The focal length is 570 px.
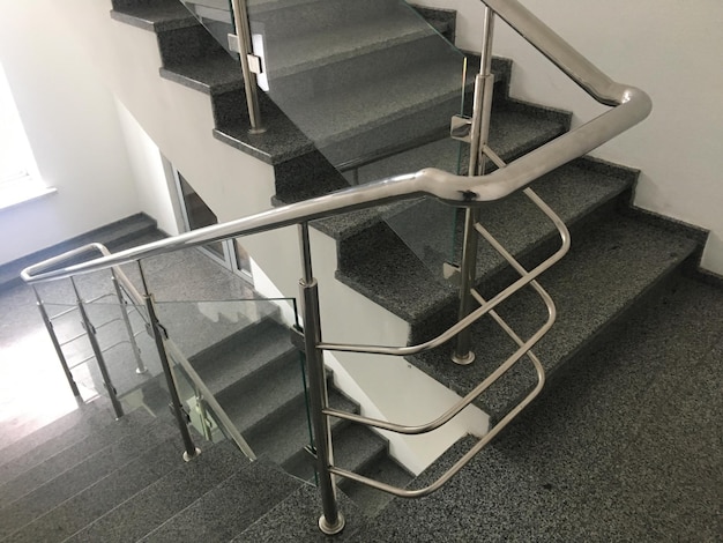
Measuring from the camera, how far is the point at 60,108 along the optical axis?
5.21 metres

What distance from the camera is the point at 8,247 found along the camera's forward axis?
5.24m

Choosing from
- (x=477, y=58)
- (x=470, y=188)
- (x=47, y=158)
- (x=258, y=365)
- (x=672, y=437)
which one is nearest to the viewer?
(x=470, y=188)

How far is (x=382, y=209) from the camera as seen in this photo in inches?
60.2

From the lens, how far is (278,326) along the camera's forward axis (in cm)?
176

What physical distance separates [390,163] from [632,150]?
1.22 meters

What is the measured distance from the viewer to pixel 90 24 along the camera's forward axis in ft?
8.04

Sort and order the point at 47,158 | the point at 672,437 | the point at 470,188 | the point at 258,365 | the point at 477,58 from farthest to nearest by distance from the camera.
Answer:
the point at 47,158, the point at 258,365, the point at 672,437, the point at 477,58, the point at 470,188

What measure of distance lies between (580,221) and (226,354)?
59.7 inches

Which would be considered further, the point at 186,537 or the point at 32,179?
the point at 32,179

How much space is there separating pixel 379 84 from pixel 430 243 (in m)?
0.56

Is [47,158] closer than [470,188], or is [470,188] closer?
[470,188]

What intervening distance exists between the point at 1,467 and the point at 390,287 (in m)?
2.59

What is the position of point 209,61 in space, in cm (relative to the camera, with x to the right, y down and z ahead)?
(-58, -80, 219)

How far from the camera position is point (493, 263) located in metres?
1.76

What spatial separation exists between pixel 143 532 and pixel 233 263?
3.73 meters

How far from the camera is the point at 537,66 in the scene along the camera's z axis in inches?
91.8

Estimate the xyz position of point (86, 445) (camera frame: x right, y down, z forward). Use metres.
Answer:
(-1.40, 0.88, 2.91)

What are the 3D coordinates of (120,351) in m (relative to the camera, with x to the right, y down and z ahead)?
(-1.16, 0.39, 2.76)

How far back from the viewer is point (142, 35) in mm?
2146

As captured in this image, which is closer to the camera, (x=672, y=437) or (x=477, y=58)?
(x=477, y=58)

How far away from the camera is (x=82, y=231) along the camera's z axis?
18.7 ft

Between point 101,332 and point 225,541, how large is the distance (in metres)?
1.59
